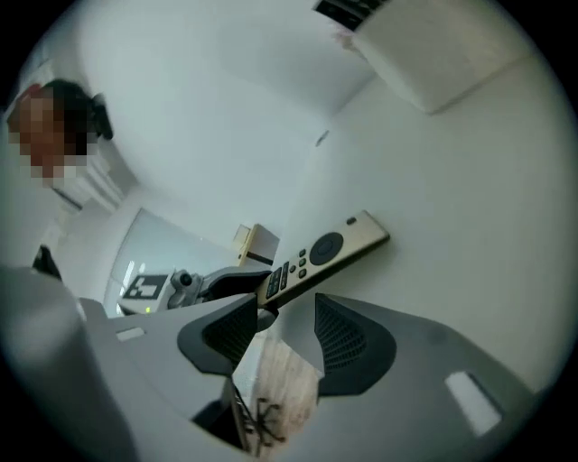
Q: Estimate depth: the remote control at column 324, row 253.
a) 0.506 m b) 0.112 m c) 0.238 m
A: b
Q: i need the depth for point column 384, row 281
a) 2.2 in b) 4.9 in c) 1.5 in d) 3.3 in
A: d
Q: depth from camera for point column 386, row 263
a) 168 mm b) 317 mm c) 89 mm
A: c
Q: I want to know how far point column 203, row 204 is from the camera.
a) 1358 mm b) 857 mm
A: a
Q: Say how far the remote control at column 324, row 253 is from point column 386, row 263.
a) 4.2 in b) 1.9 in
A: b
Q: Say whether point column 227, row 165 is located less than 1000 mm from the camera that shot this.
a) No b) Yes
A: b
